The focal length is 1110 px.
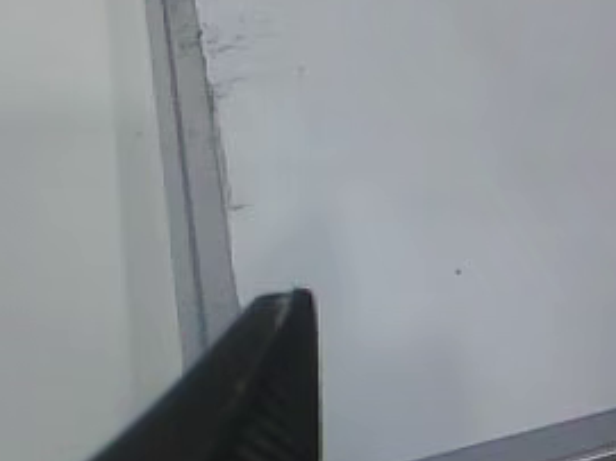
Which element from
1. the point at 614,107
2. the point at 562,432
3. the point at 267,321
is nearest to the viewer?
the point at 267,321

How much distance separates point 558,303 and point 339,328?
0.066 m

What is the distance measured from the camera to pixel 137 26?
413 millimetres

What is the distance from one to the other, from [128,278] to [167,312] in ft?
0.058

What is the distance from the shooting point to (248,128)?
38.3 centimetres

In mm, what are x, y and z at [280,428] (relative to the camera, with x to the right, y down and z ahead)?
(-2, 17, 105)

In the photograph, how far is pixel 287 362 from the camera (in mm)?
106

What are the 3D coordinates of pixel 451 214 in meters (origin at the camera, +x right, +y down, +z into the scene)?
(0.046, -0.005, 0.360)

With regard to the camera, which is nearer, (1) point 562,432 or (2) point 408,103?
(1) point 562,432

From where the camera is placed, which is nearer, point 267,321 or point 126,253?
point 267,321

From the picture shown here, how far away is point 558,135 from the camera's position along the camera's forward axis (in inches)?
14.63

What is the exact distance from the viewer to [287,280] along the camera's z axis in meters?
0.353

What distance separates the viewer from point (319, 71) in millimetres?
393

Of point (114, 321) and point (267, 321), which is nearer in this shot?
point (267, 321)

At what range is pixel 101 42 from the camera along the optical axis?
1.347ft

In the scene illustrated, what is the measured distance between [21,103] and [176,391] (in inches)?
12.50

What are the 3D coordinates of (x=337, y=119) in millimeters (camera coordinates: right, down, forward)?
(10, -38, 382)

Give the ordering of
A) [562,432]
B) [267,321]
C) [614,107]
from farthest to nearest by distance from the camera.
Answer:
1. [614,107]
2. [562,432]
3. [267,321]

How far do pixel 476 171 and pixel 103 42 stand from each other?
0.144 m

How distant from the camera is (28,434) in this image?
1.115 ft

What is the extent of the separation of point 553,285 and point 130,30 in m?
0.179

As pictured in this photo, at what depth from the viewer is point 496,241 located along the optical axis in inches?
13.90

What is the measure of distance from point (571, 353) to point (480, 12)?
13.6 centimetres
